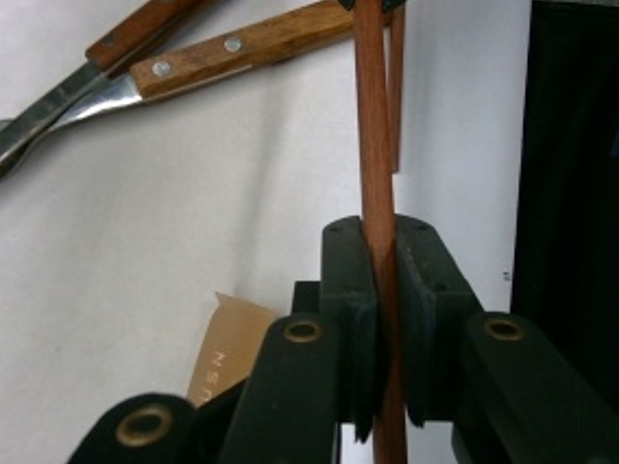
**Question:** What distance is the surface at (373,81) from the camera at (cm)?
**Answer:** 9.8 centimetres

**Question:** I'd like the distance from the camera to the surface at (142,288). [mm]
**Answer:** 161 millimetres

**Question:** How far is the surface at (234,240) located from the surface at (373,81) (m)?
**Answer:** 0.084 metres

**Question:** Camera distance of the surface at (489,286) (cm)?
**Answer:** 15.5 centimetres

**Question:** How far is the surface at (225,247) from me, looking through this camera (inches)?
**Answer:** 6.4 inches

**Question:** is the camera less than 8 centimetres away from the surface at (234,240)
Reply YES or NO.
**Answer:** NO

